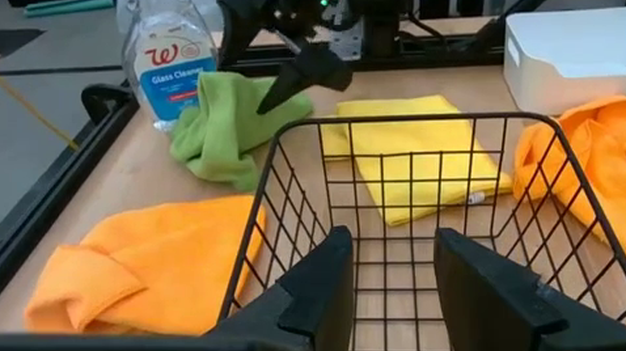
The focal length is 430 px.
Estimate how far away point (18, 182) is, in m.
2.06
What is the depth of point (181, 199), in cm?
49.0
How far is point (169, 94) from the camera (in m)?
0.55
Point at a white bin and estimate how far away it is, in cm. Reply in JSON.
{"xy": [583, 54], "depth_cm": 59.4}
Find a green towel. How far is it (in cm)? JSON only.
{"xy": [219, 130], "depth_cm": 45.6}
